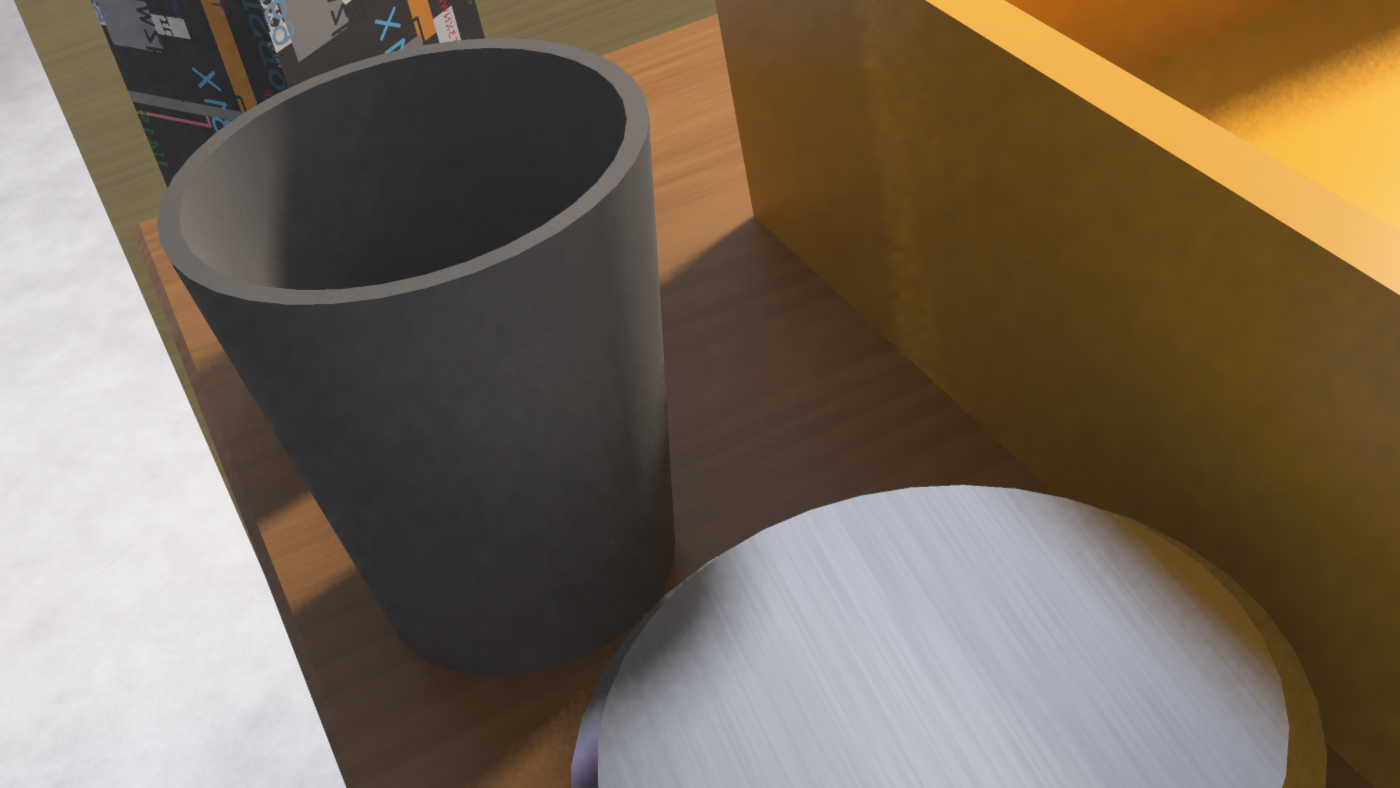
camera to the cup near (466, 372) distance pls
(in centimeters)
Estimated at 22.5 centimetres.
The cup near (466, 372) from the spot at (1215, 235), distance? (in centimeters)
Around 9.2 centimetres, point to point.
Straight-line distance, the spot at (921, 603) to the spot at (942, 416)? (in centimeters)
Around 8.6 centimetres.
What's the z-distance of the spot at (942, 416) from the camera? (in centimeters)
Approximately 29.9 centimetres.
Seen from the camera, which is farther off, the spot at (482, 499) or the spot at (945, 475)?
The spot at (945, 475) is further.
